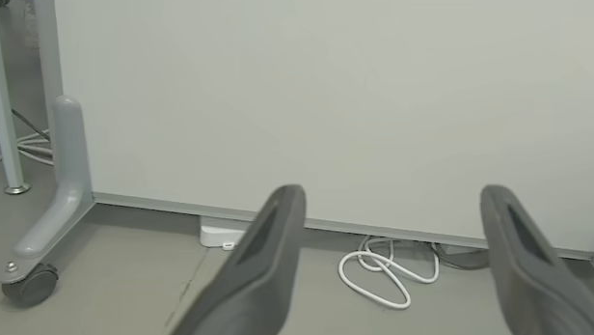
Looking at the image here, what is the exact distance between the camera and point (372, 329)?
0.736 meters

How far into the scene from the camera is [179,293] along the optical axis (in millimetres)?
790

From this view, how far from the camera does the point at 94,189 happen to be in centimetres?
87.9

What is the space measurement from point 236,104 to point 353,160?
201 mm

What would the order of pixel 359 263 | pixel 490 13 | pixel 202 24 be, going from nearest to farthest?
pixel 490 13 → pixel 202 24 → pixel 359 263

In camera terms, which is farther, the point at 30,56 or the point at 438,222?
the point at 30,56

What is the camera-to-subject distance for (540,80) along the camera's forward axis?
66.8 centimetres

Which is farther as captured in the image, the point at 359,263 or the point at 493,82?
the point at 359,263

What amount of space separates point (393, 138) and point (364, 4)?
0.701ft

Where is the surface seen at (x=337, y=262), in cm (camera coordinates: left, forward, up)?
(-7.5, 87.2, -17.2)

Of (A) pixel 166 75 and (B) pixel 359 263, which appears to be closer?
(A) pixel 166 75

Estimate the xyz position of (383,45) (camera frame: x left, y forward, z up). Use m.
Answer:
(-0.126, 0.684, 0.179)

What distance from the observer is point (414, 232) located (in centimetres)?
83.5

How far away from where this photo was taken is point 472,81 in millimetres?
687

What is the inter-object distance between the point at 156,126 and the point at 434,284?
0.536 meters

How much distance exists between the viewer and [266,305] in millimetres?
84

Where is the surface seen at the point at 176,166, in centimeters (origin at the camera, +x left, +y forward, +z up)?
(18.8, 83.4, 0.2)

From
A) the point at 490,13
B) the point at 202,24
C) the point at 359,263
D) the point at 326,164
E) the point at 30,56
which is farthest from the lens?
the point at 30,56

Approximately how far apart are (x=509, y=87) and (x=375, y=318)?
0.427 metres

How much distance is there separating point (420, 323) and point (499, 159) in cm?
30.1

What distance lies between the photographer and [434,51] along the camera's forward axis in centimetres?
67.5

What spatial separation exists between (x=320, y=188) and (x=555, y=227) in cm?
43.5

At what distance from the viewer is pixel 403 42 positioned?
0.677m
